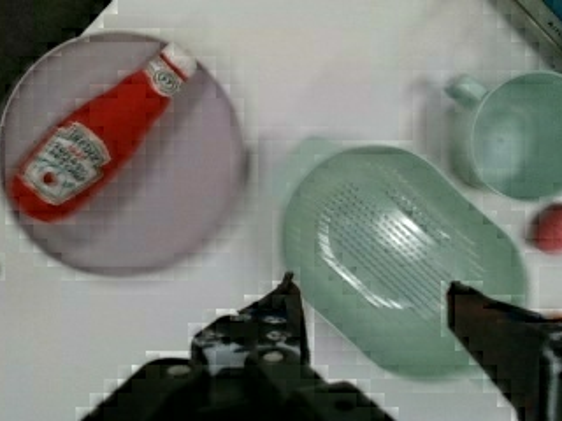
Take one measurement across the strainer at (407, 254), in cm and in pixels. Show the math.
Physical span ≈ 18.6 cm
Edges: (339, 329), (461, 196)
Apparent span = √((461 - 339)² + (329 - 196)²) = 180 px
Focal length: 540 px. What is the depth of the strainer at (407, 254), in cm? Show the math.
Distance from the camera = focal length · physical span / apparent span = 540 · 18.6 / 180 = 55.8 cm
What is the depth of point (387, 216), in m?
0.571
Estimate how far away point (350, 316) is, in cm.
55.9
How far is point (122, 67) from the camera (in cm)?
54.1
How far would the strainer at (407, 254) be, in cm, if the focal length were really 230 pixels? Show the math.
Distance from the camera = focal length · physical span / apparent span = 230 · 18.6 / 180 = 23.8 cm
